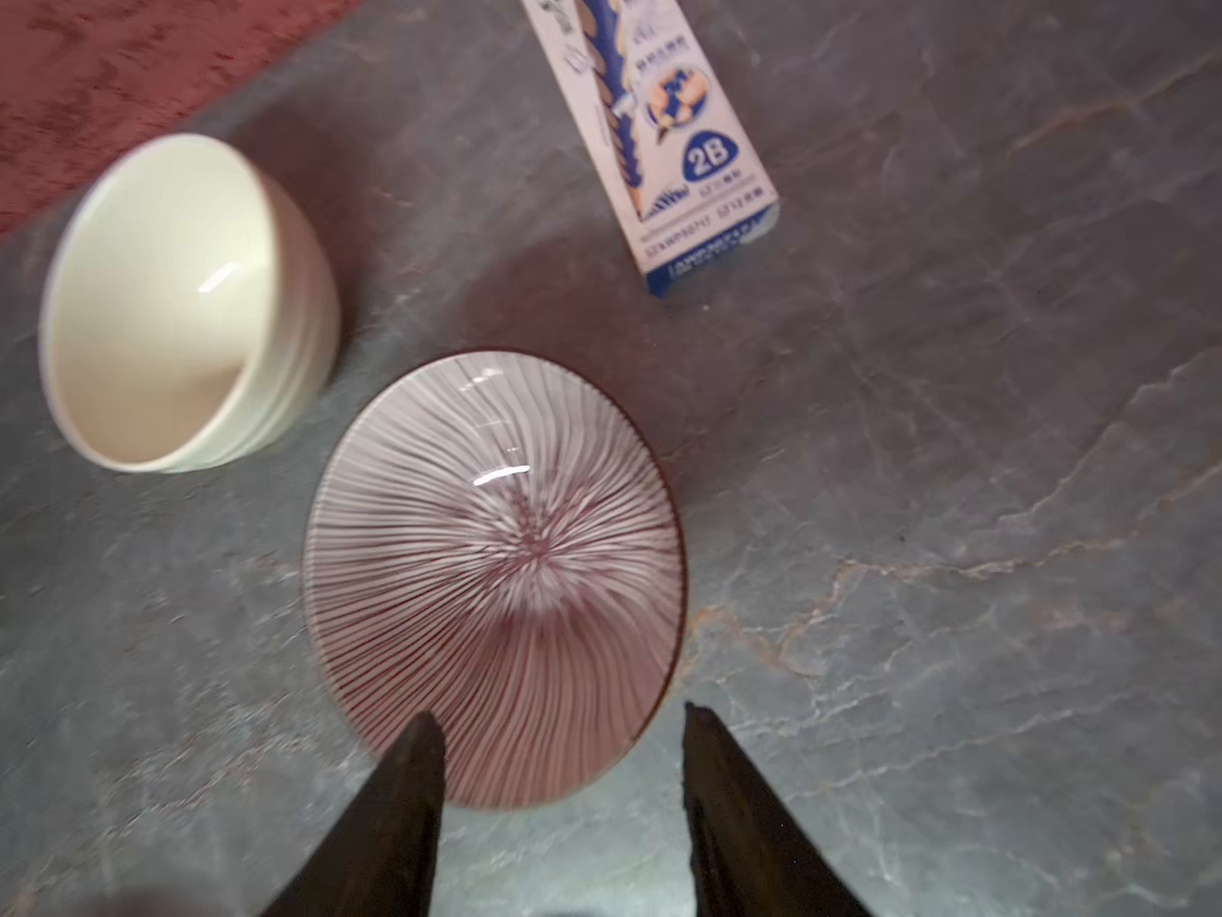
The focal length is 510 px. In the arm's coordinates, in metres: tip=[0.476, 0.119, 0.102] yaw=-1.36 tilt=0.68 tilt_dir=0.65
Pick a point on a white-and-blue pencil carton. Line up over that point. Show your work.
White-and-blue pencil carton: pixel (672, 134)
Going straight down, the gripper lands at: (627, 660)
Gap right in the picture ≈ 0.017 m
Gap up in the picture ≈ 0.163 m
Picture right, in the arm's axes = (cos(yaw), sin(yaw)) = (cos(-1.36), sin(-1.36)) = (0.209, -0.978)
Picture up, in the arm's axes = (-sin(yaw), cos(yaw)) = (0.978, 0.209)
Move = gap right * picture right + gap up * picture up = 0.017 * (0.209, -0.978) + 0.163 * (0.978, 0.209) = (0.163, 0.017) m
New position = tip + move = (0.476, 0.119) + (0.163, 0.017) = (0.639, 0.136) m
Distance to move = sqrt(0.163^2 + 0.017^2) = 0.164 m
Already lined up (within 0.02 m)? 0.164 >= 0.02, so no
